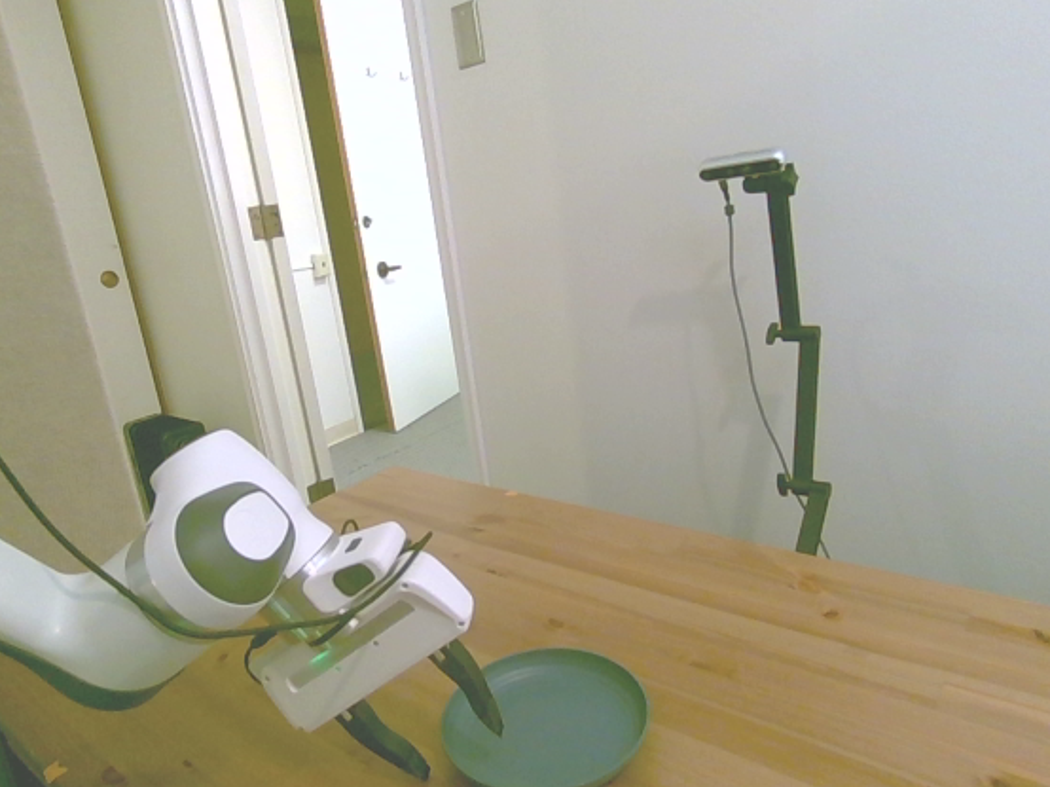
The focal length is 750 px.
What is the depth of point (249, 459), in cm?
59.6
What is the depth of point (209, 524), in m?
0.50
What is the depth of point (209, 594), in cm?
48.5
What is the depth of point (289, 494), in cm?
60.6
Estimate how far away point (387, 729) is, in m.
0.65
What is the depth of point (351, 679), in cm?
62.6
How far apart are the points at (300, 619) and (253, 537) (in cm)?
10.5
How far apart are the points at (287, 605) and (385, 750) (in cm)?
17.2
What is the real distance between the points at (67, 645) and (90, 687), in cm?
3.4
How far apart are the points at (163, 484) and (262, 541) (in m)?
0.10
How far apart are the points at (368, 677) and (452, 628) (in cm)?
8.9
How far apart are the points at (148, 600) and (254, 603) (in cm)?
6.7
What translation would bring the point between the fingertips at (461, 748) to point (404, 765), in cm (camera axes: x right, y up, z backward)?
-5.0, -1.5, 0.0
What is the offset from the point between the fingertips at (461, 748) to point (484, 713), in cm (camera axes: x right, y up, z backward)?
2.0, 4.1, 2.6
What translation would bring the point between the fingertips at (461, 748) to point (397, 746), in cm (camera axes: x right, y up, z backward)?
-5.6, 0.3, 0.2
